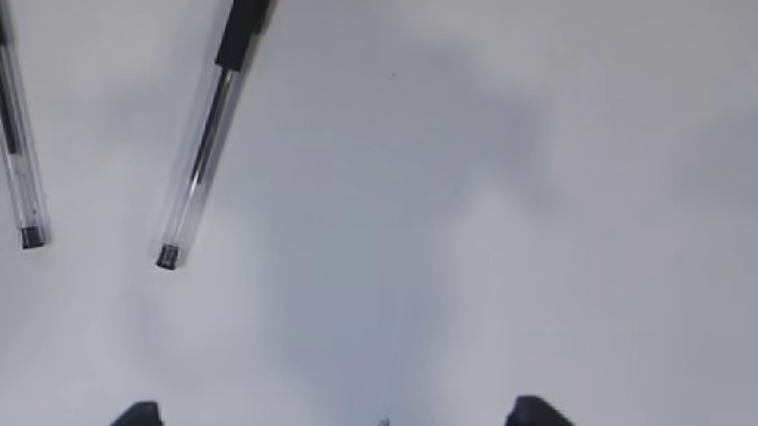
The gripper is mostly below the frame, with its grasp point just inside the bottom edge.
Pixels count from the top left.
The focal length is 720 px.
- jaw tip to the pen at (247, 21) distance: 19.7cm
